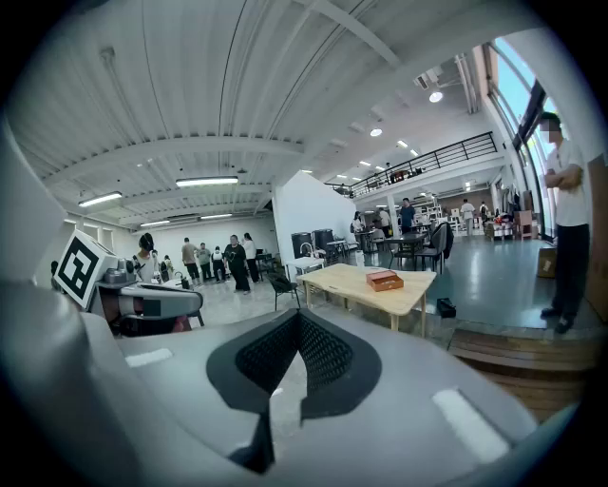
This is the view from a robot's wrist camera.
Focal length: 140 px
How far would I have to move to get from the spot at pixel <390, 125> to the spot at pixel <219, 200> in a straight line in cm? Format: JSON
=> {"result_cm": 825}
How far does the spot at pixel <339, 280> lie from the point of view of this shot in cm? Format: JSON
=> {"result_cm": 148}
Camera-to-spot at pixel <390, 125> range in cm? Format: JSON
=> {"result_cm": 520}
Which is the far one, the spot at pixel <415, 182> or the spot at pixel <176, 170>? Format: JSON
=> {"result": "spot at pixel <415, 182>"}
